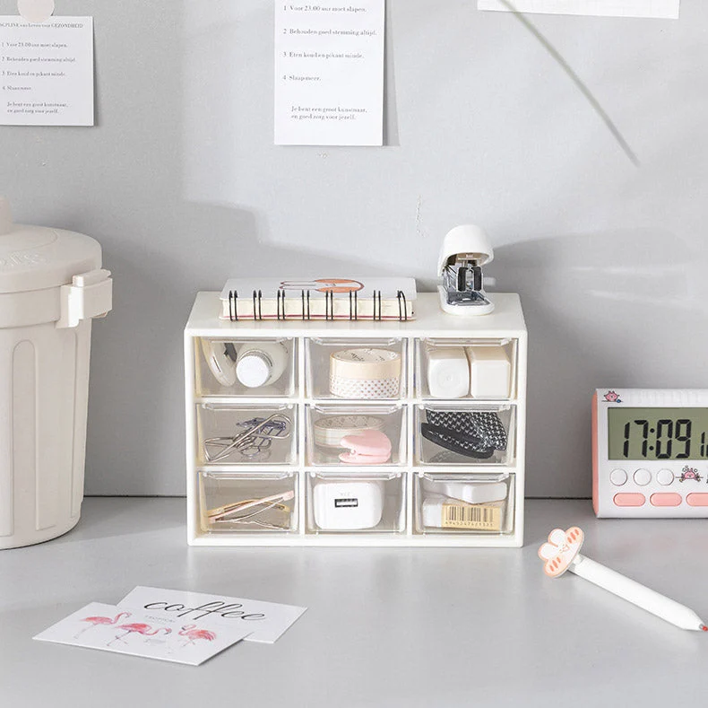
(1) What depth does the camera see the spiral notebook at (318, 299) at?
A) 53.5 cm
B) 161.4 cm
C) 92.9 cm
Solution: C)
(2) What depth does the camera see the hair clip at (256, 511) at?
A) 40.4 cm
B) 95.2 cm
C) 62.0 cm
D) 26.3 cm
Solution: B)
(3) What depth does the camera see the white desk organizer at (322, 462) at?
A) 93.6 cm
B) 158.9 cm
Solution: A)
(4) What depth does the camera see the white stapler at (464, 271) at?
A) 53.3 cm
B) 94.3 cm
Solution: B)
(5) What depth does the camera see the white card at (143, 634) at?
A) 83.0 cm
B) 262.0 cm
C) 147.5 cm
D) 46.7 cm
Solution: A)
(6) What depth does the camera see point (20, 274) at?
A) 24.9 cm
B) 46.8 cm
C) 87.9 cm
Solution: C)
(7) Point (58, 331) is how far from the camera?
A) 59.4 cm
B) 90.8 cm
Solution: B)
